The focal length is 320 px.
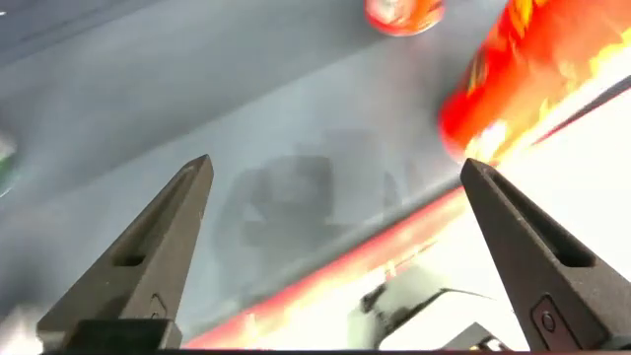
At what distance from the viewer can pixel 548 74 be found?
157 mm

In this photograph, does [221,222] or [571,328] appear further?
[221,222]

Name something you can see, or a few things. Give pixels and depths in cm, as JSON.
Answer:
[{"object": "red can", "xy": [524, 80], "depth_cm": 16.7}]

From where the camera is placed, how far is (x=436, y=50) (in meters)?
0.28

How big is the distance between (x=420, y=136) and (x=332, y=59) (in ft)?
0.34

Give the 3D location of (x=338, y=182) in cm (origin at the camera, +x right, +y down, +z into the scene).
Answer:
(1.8, -0.1, 23.9)

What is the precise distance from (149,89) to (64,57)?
9.5 cm

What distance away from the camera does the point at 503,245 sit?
10.1 centimetres

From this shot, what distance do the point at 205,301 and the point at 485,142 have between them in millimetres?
214

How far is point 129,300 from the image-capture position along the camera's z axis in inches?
2.67

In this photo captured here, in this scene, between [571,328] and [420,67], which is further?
[420,67]

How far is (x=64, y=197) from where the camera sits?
245 mm

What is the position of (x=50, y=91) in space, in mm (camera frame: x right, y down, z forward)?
(-232, -83, 282)

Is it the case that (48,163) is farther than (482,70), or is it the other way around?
(48,163)

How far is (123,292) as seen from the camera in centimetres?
6.9

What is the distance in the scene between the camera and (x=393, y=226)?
0.23 metres

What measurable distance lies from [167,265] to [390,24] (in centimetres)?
26.9

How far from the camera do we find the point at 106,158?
25.6 cm
